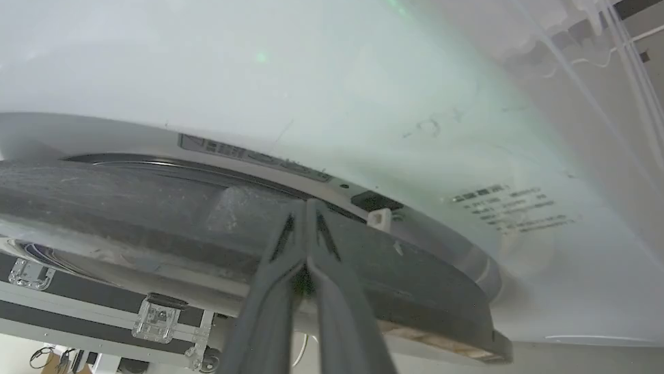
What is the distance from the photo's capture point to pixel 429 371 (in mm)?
646

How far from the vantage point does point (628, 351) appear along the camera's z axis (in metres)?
0.451

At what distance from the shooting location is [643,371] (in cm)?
43.4

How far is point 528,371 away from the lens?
0.525 metres
